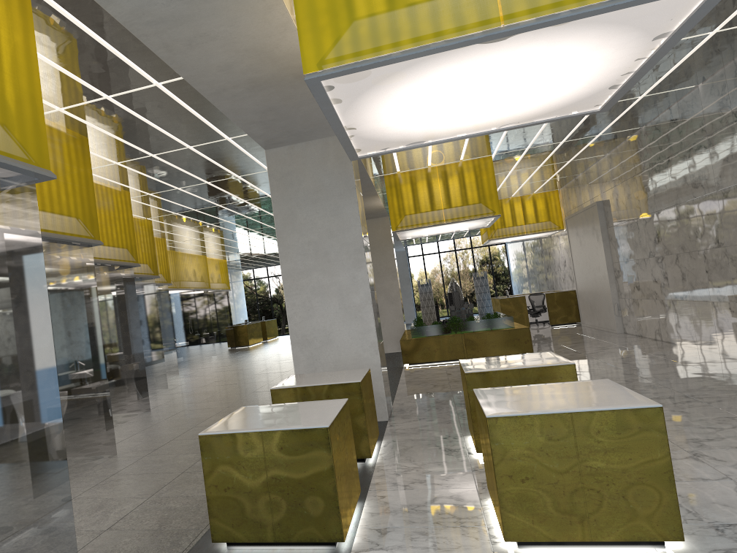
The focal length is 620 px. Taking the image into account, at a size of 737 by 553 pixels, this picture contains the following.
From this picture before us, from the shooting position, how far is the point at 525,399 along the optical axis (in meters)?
6.25

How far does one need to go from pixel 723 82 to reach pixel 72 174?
12.9 meters

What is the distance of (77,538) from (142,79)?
6.34 metres

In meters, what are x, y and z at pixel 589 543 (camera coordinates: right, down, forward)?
(1.75, 2.20, 5.68)

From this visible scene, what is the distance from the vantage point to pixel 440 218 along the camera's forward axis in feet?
64.4

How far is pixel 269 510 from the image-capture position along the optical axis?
228 inches

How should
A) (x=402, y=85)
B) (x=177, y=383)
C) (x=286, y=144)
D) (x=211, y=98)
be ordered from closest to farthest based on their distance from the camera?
(x=402, y=85)
(x=211, y=98)
(x=286, y=144)
(x=177, y=383)

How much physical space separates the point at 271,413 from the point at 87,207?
239 inches

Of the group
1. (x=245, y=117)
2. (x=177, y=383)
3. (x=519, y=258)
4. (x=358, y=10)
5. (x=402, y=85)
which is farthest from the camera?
(x=519, y=258)

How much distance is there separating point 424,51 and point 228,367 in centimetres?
2289

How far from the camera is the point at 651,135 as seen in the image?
18.6 m

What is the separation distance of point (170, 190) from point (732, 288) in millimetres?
13159

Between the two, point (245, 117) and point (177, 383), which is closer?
point (245, 117)

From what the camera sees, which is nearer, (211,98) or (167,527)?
(167,527)

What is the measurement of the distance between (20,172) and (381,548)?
4.82 meters

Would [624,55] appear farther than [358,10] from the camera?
Yes

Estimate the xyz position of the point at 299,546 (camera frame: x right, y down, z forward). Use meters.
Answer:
(-0.65, 2.56, 5.88)

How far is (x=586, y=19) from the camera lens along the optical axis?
5281mm

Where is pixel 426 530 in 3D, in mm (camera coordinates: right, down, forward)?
(517, 2421, 6213)

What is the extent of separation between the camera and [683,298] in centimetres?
1822

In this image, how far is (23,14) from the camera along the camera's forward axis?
5636 mm

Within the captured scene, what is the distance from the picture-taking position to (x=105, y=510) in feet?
23.9

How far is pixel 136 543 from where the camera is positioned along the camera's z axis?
242 inches
